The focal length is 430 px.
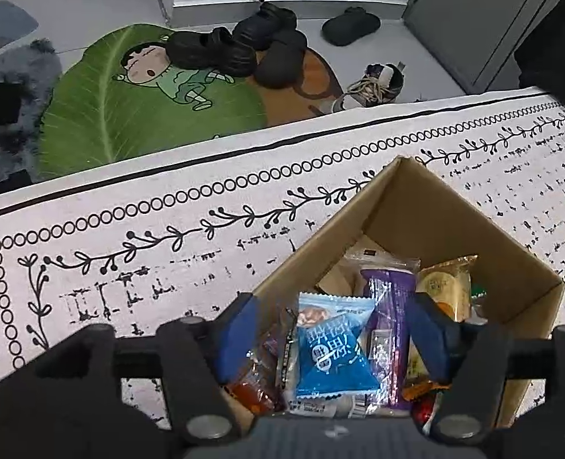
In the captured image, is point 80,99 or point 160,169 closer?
point 160,169

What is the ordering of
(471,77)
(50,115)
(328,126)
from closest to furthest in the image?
(328,126)
(50,115)
(471,77)

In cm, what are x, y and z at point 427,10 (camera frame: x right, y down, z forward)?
(52.4, -81.2, 136.4)

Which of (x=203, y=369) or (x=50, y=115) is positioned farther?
(x=50, y=115)

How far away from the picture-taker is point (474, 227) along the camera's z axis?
0.898 feet

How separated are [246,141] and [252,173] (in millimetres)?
41

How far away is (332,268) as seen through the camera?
0.32m

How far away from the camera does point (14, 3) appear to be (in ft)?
3.63

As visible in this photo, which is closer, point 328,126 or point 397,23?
point 328,126

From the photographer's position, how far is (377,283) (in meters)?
0.29

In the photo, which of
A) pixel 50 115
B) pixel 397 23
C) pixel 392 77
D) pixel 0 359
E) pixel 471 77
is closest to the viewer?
pixel 0 359

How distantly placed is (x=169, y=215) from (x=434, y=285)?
204 mm

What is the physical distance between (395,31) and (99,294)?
4.918ft

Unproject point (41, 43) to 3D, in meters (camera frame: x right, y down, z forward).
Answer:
(-0.719, -0.515, 1.010)

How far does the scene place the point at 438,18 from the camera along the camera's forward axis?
1331mm

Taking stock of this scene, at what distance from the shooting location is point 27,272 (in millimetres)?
275

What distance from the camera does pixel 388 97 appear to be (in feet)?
3.48

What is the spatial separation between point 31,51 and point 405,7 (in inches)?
52.62

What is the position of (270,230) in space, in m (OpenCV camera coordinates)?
(-0.009, 0.000, 0.343)

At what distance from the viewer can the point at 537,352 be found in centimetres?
8.2

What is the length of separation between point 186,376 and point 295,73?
1.13m

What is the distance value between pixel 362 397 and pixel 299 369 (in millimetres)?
45

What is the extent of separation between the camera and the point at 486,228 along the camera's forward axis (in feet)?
0.88
